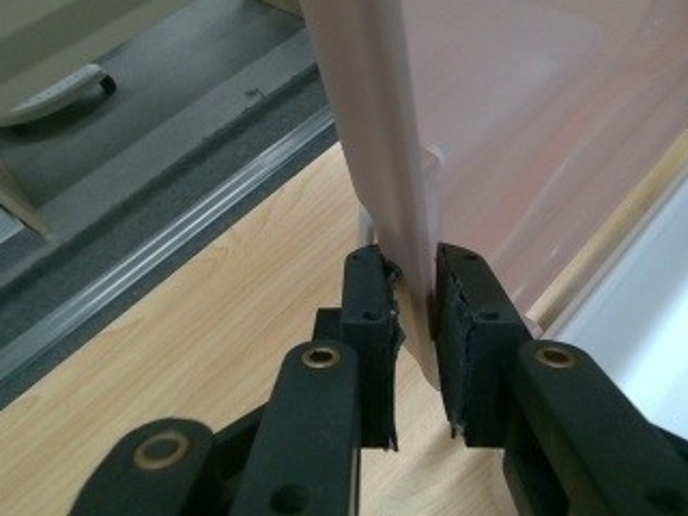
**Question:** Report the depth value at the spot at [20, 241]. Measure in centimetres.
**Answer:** roughly 129.4 centimeters

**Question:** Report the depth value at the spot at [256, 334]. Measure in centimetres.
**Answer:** roughly 33.2 centimeters

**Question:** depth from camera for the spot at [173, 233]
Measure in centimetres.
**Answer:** roughly 123.0 centimeters

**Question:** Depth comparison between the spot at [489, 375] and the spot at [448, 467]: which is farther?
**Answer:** the spot at [448, 467]

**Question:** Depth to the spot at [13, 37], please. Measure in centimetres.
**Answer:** roughly 105.7 centimeters

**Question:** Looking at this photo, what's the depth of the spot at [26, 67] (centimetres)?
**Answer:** roughly 110.6 centimeters

